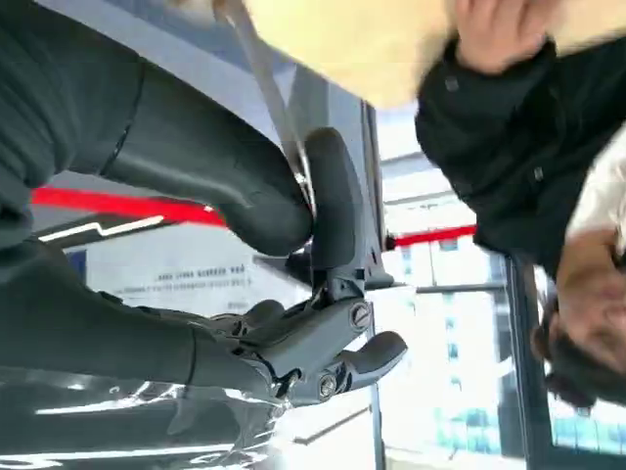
Prompt: Can you measure point (x=553, y=219) to point (x=567, y=18), in centimetres?
Response: 39.7 centimeters

Prompt: Depth estimate for point (x=539, y=232), please. (in centimetres)
Response: 75.5 centimeters

Prompt: How far does point (x=621, y=265) sit from point (x=514, y=30), in centimetres?
Response: 61.5 centimeters

Prompt: Tell me how far it is between point (x=539, y=232) and point (x=516, y=162). (in centimetres)
Response: 16.5 centimeters

Prompt: Point (x=516, y=162) vs point (x=567, y=18): is the first one farther from the camera? Answer yes or no.
Response: Yes

Prompt: For this image, determine the depth of point (x=514, y=30). (in centimetres)
Response: 35.5 centimeters

